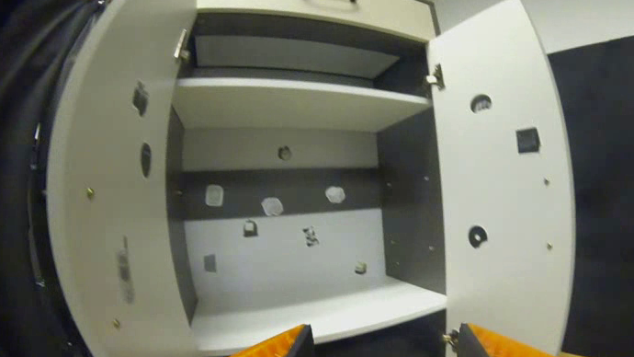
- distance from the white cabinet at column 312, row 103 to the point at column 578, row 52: 150 centimeters
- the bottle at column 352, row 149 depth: bottle not visible
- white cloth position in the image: white cloth not found
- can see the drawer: yes
